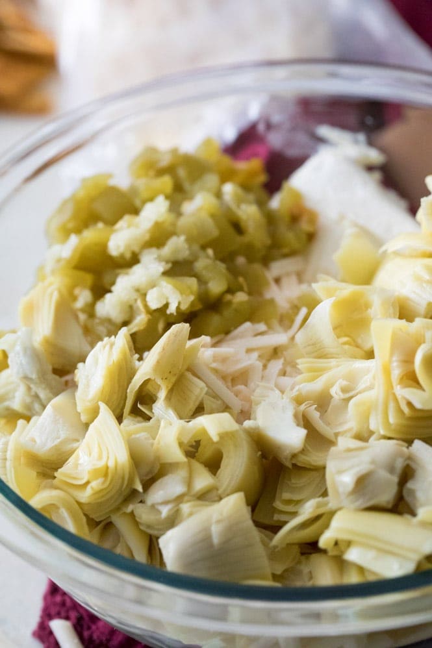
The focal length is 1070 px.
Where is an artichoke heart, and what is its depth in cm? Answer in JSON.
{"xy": [99, 469], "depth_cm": 35.9}
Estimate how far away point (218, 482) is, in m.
0.364
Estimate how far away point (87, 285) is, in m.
0.454
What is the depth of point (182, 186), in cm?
49.6
